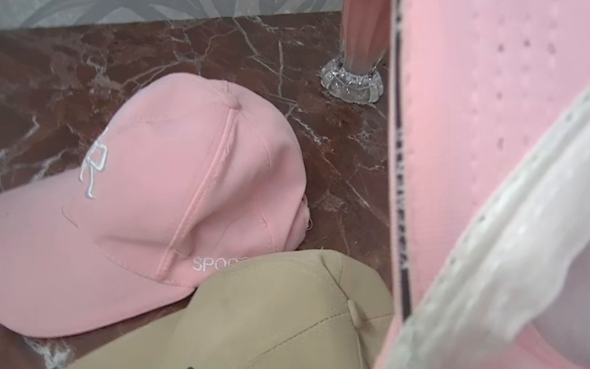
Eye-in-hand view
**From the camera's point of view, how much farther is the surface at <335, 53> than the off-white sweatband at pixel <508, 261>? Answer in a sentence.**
Compared with the off-white sweatband at pixel <508, 261>, the surface at <335, 53> is farther from the lens by 23.0 inches.

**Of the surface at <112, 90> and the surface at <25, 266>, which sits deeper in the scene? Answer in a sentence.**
From the camera's viewpoint, the farther of the surface at <112, 90> and the surface at <25, 266> is the surface at <112, 90>.

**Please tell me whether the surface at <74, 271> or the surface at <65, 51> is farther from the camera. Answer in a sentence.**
Between the surface at <74, 271> and the surface at <65, 51>, the greater distance from the camera belongs to the surface at <65, 51>.

